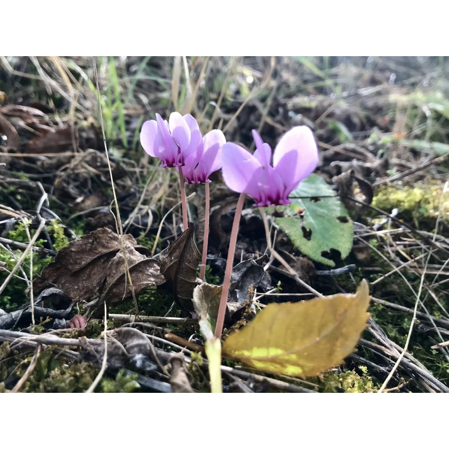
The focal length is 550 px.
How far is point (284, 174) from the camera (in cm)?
20.3
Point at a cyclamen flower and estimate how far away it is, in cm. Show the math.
Position in the image: (267, 174)
Edges: (225, 182), (317, 150)
Size in pixels = sqrt((317 - 225)^2 + (182 - 150)^2) = 97 px
True size: about 3.5 cm
Depth = focal length * true size / size in pixels = 550 * 3.5 / 97 = 19.8 cm
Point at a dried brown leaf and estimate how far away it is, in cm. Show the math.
Position in the image: (99, 267)
Edges: (34, 281), (158, 264)
Size in pixels = sqrt((158 - 34)^2 + (281 - 264)^2) = 125 px
True size: about 5.8 cm
Depth = focal length * true size / size in pixels = 550 * 5.8 / 125 = 25.5 cm
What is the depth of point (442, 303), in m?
0.296
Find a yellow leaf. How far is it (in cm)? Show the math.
Position in the image: (302, 335)
Edges: (226, 355), (368, 315)
Size in pixels = sqrt((368 - 226)^2 + (355 - 315)^2) = 148 px
True size: about 5.2 cm
Depth = focal length * true size / size in pixels = 550 * 5.2 / 148 = 19.3 cm
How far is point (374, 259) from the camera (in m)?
0.325
